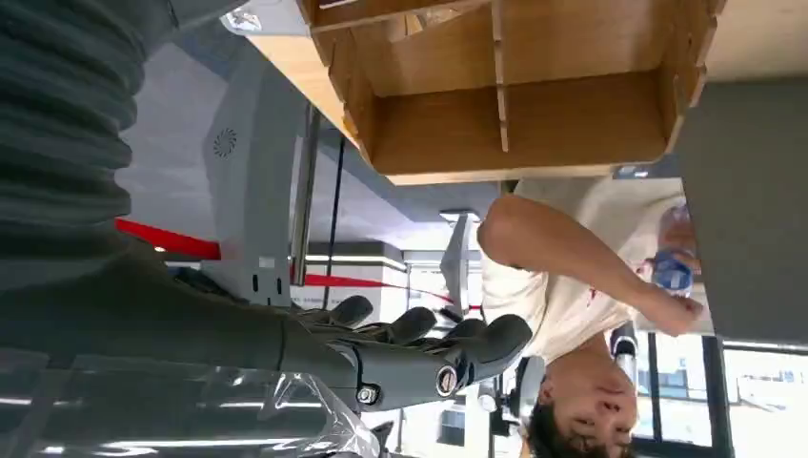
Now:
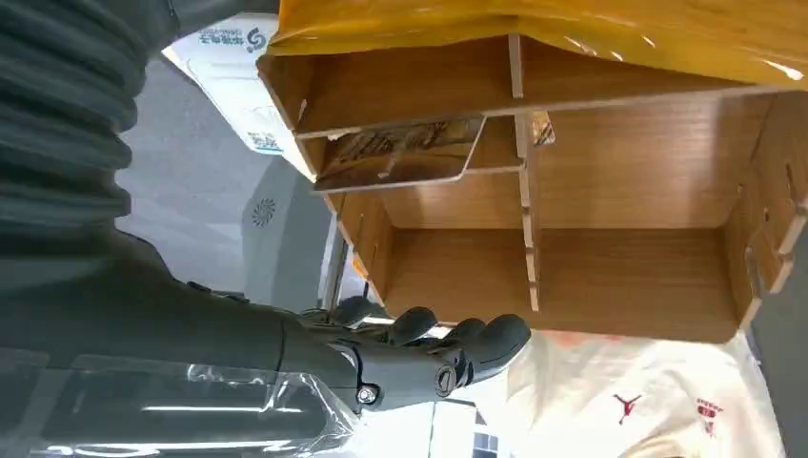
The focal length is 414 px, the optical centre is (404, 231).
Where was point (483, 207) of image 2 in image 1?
[456, 67]
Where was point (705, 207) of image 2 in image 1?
[644, 51]
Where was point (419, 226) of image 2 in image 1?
[399, 93]
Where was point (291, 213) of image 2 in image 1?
[255, 141]
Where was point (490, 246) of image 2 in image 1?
[463, 105]
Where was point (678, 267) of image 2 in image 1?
[622, 105]
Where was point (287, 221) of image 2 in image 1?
[252, 150]
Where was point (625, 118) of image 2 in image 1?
out of view
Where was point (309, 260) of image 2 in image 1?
[278, 189]
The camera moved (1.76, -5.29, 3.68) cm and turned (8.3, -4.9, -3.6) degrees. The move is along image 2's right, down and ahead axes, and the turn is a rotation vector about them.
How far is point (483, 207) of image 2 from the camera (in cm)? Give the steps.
In image 1: (456, 67)
Lens distortion: small
With the camera's turn undone = (456, 67) rotated by (-8.3, 4.9, 3.6) degrees = (497, 136)
Shift in y = 136 - 207 = -71 px
Pixels from centre = 136 - 231 = -95 px
Depth = (focal length * move down - pixels from centre * move ahead) / shift = (414 * (-5.29) - (-95) * 3.68) / (-71) = (-2190.06 - (-349.6)) / (-71) = -1840.46 / (-71) = 25.9 cm
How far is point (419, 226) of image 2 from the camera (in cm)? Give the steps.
In image 1: (399, 93)
Lens distortion: small
With the camera's turn undone = (399, 93) rotated by (-8.3, 4.9, 3.6) degrees = (441, 158)
Shift in y = 158 - 226 = -68 px
Pixels from centre = 158 - 231 = -73 px
Depth = (focal length * move down - pixels from centre * move ahead) / shift = (414 * (-5.29) - (-73) * 3.68) / (-68) = (-2190.06 - (-268.64)) / (-68) = -1921.42 / (-68) = 28.3 cm
